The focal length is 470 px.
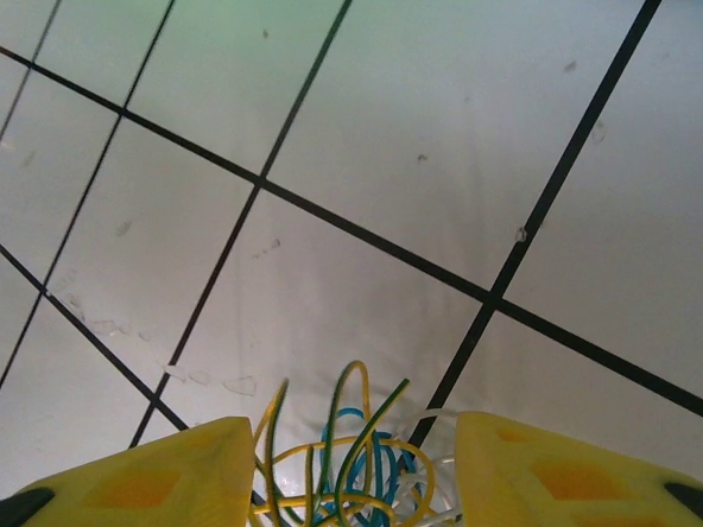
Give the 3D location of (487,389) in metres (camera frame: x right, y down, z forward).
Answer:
(0.039, 0.037, 0.136)

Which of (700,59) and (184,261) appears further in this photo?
(184,261)

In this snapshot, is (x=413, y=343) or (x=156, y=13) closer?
(x=413, y=343)

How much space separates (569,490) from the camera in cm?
7.3

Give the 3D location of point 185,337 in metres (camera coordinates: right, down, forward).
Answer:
(-0.068, 0.030, 0.189)

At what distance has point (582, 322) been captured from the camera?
12.8cm

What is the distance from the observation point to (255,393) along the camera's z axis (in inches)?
6.71

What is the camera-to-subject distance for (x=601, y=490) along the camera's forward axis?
0.222ft

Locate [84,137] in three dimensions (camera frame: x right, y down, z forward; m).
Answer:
(-0.139, -0.066, 0.240)

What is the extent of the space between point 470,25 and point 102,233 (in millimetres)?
185

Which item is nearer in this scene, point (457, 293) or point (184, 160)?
point (457, 293)

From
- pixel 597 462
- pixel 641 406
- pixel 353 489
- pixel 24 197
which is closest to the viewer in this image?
pixel 597 462

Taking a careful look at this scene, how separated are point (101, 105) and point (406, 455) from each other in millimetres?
224

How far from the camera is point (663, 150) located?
0.413 feet

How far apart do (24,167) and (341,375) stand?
0.230m

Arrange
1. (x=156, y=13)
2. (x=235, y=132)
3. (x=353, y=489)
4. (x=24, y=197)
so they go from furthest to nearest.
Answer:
(x=24, y=197)
(x=156, y=13)
(x=235, y=132)
(x=353, y=489)

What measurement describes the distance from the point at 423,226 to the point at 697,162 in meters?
0.074

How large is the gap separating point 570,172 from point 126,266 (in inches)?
7.26

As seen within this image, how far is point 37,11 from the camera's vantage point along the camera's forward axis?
0.922ft

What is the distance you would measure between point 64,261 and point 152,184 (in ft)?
0.222

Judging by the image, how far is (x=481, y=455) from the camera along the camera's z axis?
3.01 inches

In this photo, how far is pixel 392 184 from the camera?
0.159m

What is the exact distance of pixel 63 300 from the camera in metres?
0.228
